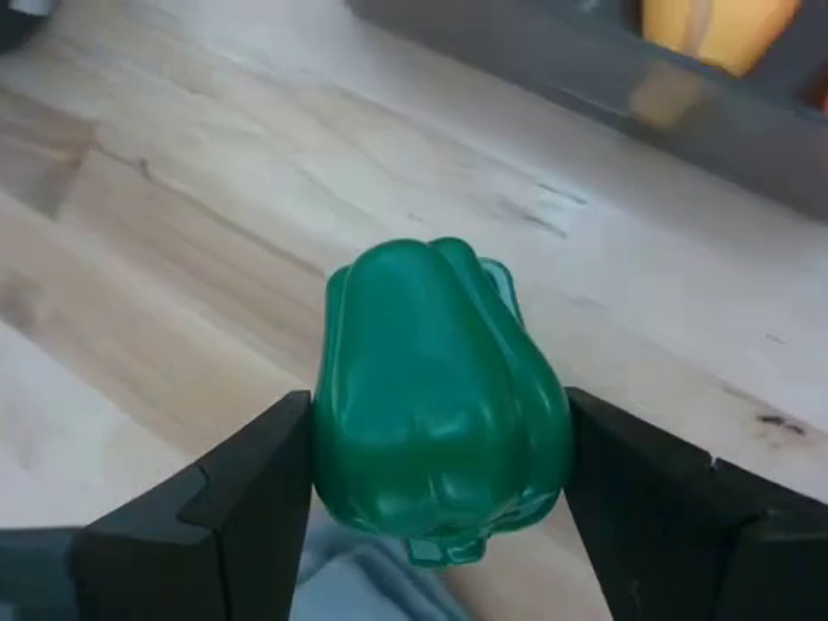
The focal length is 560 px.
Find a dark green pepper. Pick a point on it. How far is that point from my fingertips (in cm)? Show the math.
Where the fingertips would meet: at (435, 410), depth ≈ 10.9 cm
Dark green pepper: at (442, 416), depth ≈ 8.2 cm
Ahead = object depth − fingertip depth = 8.2 − 10.9 = -2.7 cm
Right of the fingertips ≈ -0.2 cm
Down from the fingertips ≈ -0.4 cm
Total distance = √(ahead² + right² + down²) = √((-2.7)² + (-0.2)² + (-0.4)²) = 2.7 cm
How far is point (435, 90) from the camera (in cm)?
16.8
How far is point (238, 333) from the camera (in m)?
0.185
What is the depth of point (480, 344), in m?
0.089
